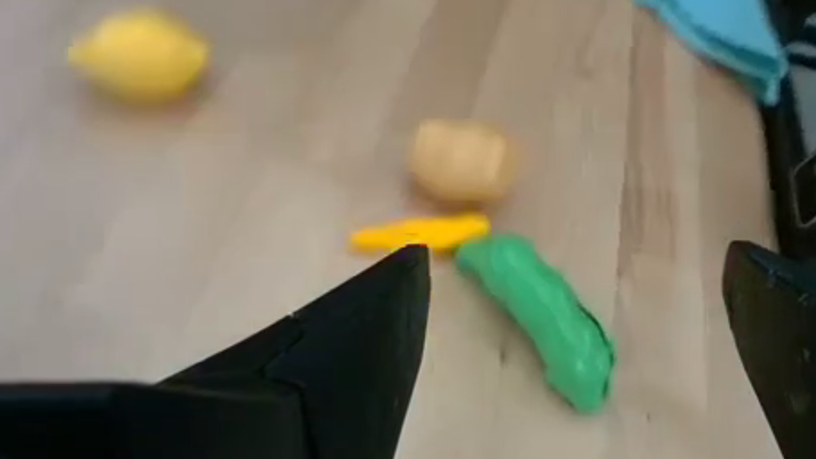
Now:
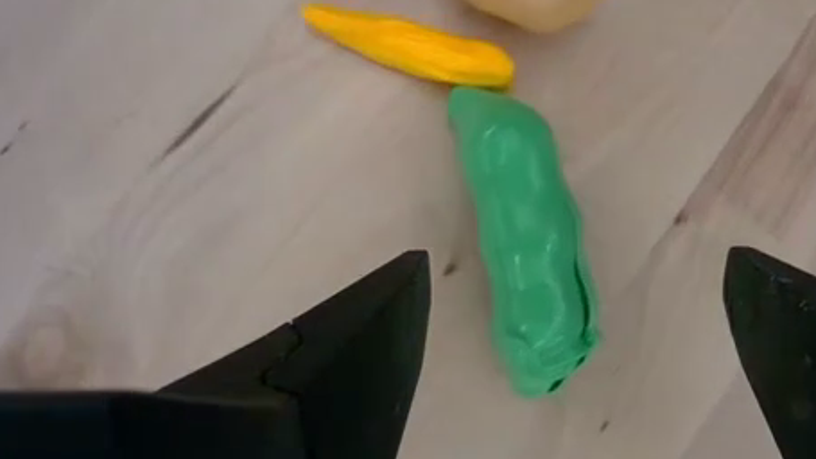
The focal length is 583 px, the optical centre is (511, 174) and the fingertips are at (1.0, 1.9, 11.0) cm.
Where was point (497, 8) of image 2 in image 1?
[465, 193]
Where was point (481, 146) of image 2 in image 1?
[492, 262]
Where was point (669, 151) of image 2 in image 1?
[592, 239]
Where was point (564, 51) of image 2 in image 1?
[507, 209]
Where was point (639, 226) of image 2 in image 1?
[600, 286]
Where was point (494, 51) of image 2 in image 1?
[474, 215]
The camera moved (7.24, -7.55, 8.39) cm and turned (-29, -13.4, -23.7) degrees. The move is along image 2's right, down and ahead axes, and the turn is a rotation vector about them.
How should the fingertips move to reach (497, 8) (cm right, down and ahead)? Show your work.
Match in image 1: (465, 193)
Lens distortion: small
Without the rotation = (465, 193) rotated by (29, 13.4, 23.7) degrees = (667, -111)
Disparity in x = 667 − 497 = 170 px
Pixels from centre = 667 − 511 = 156 px
Depth = (focal length × move right − pixels from centre × move ahead) ÷ disparity = (583 × 7.24 − 156 × 8.39) ÷ 170 = (4220.92 − 1308.84) ÷ 170 = 2912.08 ÷ 170 = 17.1 cm
Right of the camera = (x − centre x) × depth ÷ focal length = (497 − 511) × 17.1 ÷ 583 = -0.4 cm
Down from the camera = (y − centre y) × depth ÷ focal length = (8 − 174) × 17.1 ÷ 583 = -4.9 cm
Offset = (right, down, depth) − fingertips = (-0.4, -4.9, 17.1) − (1.0, 1.9, 11.0) = (-1.4, -6.8, 6.1) cm
Between the fingers? no
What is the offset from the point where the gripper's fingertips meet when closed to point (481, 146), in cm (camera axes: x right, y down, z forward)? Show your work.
Match in image 1: (492, 262)
Lens distortion: small
Without the rotation = (492, 262) rotated by (29, 13.4, 23.7) degrees = (660, -23)
Disparity in x = 660 − 481 = 179 px
Pixels from centre = 660 − 511 = 149 px
Depth = (focal length × move right − pixels from centre × move ahead) ÷ disparity = (583 × 7.24 − 149 × 8.39) ÷ 179 = (4220.92 − 1250.11) ÷ 179 = 2970.81 ÷ 179 = 16.6 cm
Right of the camera = (x − centre x) × depth ÷ focal length = (481 − 511) × 16.6 ÷ 583 = -0.9 cm
Down from the camera = (y − centre y) × depth ÷ focal length = (146 − 174) × 16.6 ÷ 583 = -0.8 cm
Offset = (right, down, depth) − fingertips = (-0.9, -0.8, 16.6) − (1.0, 1.9, 11.0) = (-1.9, -2.7, 5.6) cm
Between the fingers? no
